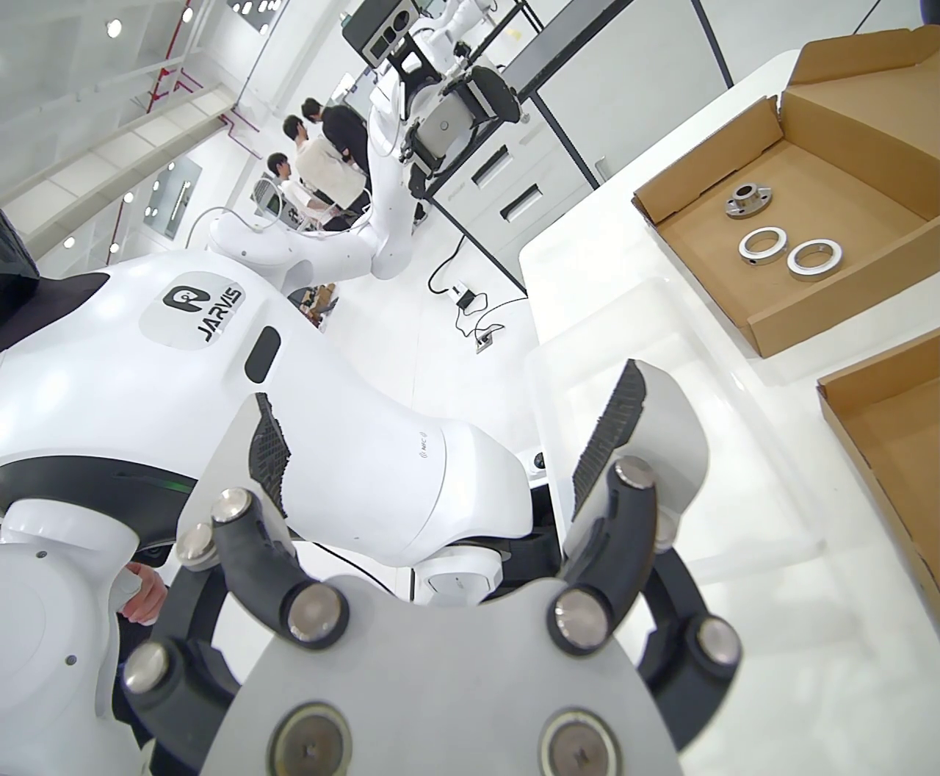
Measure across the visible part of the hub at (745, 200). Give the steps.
Actual size ≈ 5.9 cm
Opposite edges: (726, 212), (768, 187)
Apparent size = √((768 − 726)² + (212 − 187)²) = 49 px
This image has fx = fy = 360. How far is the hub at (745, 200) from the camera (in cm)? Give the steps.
Distance from the camera = focal length × actual size ÷ apparent size = 360 × 5.9 ÷ 49 = 43.3 cm
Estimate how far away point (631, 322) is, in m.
0.448
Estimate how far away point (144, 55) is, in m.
3.932
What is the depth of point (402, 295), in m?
3.216
